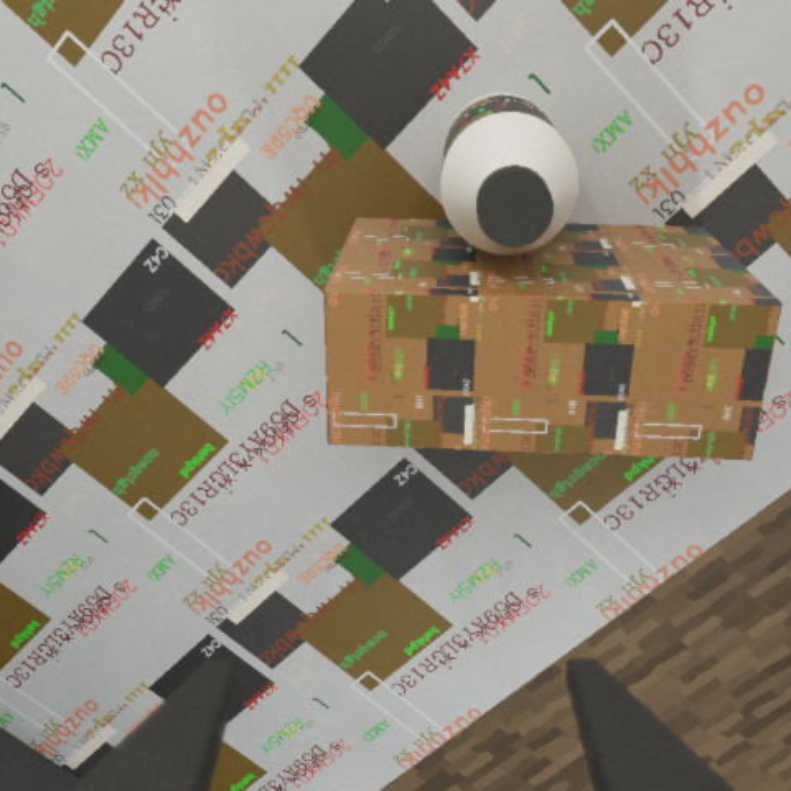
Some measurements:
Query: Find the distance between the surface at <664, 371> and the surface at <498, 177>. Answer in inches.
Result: ~4.4 inches
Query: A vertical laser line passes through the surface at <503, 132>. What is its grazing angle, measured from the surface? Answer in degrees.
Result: ~30 degrees
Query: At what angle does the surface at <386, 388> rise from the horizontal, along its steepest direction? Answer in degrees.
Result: ~0 degrees
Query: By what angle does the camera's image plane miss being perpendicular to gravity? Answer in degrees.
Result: ~25 degrees
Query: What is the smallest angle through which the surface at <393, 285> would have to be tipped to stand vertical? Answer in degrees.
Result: ~2 degrees
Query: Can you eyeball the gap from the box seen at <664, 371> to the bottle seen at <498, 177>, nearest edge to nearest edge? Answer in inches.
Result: ~0.3 inches
